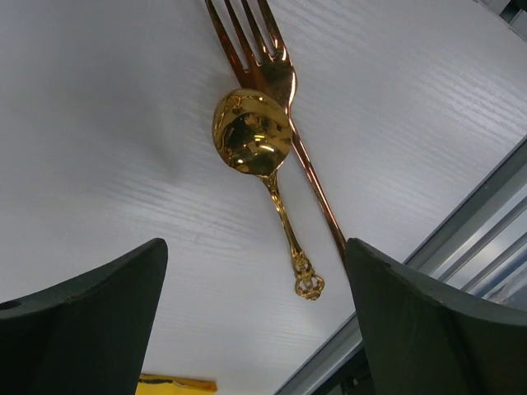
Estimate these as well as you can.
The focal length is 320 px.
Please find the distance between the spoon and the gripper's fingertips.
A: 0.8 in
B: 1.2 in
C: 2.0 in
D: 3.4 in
C
